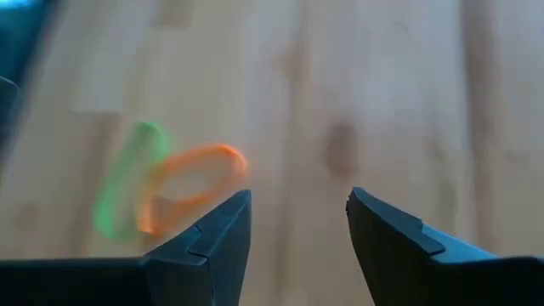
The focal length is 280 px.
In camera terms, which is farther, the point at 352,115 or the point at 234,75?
the point at 234,75

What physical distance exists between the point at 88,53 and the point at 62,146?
76 millimetres

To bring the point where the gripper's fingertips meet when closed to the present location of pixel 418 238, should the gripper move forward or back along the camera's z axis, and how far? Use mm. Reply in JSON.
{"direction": "back", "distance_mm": 44}

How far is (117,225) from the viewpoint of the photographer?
16.8 centimetres

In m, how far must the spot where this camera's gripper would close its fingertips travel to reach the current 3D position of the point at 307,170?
0.046

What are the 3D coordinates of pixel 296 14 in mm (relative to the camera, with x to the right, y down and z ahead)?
(13, -92, 182)

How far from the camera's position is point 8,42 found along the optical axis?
0.754 feet

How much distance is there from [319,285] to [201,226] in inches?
3.56

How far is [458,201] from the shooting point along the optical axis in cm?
13.4

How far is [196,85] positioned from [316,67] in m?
0.080

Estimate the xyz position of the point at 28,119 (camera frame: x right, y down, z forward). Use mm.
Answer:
(-190, -26, 208)

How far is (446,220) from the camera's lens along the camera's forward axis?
0.435ft

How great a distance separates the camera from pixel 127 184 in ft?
0.573

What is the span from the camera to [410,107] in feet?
0.494

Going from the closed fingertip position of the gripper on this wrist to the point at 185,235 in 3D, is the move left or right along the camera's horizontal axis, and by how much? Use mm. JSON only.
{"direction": "left", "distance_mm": 33}

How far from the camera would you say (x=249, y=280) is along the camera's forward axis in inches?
5.68

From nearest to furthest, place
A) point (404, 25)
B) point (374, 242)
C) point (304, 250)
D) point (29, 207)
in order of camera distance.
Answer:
point (374, 242)
point (304, 250)
point (404, 25)
point (29, 207)

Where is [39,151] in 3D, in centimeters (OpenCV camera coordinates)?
(-17.2, -0.1, 19.7)

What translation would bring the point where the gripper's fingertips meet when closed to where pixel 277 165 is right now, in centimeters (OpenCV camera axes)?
(-1.0, -1.2, 4.8)

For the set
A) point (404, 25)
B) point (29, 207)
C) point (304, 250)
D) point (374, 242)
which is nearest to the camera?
point (374, 242)

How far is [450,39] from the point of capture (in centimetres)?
15.6

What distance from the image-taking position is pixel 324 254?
140mm

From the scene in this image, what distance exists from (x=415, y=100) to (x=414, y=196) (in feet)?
0.174

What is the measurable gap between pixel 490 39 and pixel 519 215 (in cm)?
9.6

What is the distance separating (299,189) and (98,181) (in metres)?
0.133

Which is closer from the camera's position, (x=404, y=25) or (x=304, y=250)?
(x=304, y=250)

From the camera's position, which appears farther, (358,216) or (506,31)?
(506,31)
